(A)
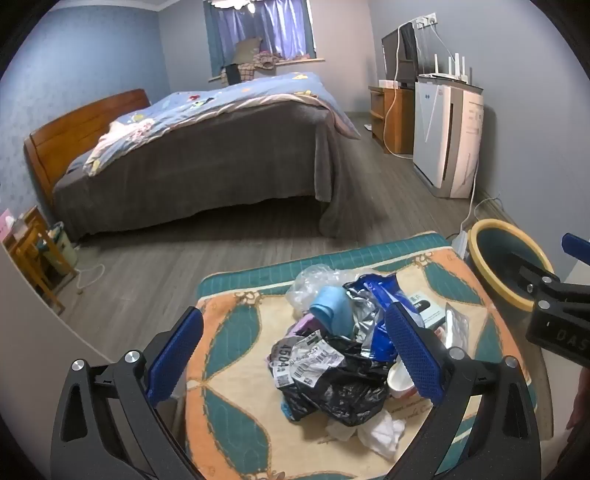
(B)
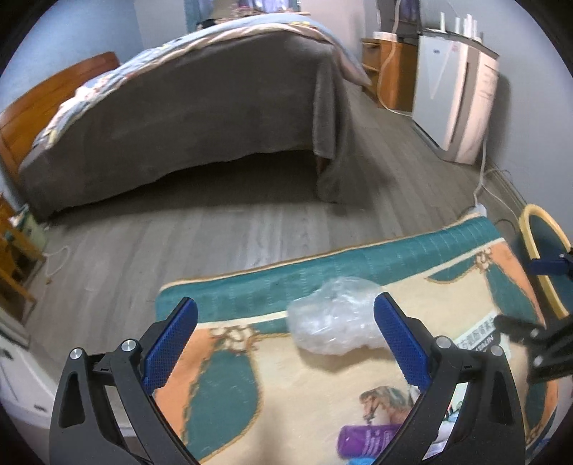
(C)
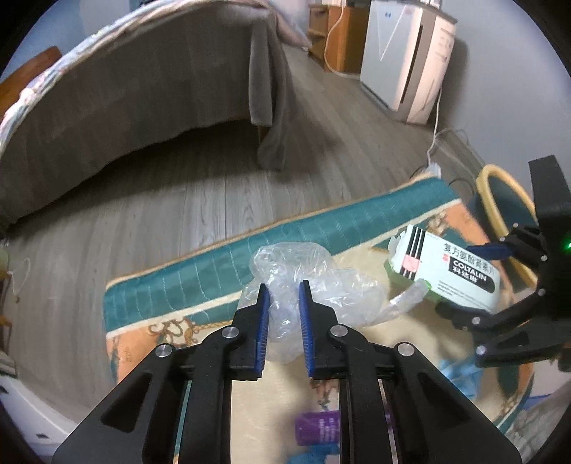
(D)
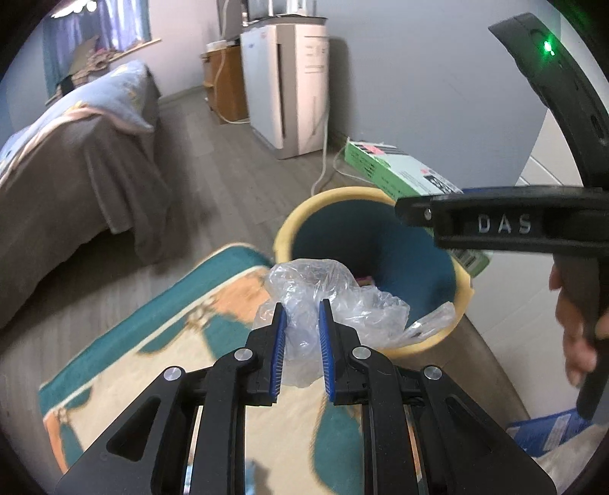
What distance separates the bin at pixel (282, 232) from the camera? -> 29.0 cm
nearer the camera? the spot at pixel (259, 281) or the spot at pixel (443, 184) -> The spot at pixel (443, 184)
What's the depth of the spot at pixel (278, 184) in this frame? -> 80.5 cm
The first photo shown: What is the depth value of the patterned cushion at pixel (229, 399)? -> 24.5 cm
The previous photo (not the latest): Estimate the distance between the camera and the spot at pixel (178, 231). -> 50.5 cm
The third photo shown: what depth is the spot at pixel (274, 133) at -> 53.8 cm
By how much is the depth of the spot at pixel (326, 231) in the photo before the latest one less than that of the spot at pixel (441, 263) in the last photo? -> 8.5 cm
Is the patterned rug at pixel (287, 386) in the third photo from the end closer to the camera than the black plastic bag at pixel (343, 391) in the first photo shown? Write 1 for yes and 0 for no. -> 1
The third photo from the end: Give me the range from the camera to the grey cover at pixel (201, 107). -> 48.6 cm
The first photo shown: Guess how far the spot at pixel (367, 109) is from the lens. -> 265.2 cm
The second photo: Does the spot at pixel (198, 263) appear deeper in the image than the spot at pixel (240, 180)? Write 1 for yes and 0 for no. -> 0
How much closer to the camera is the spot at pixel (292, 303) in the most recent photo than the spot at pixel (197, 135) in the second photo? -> 41.4 cm
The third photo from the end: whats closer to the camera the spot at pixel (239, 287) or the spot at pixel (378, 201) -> The spot at pixel (239, 287)
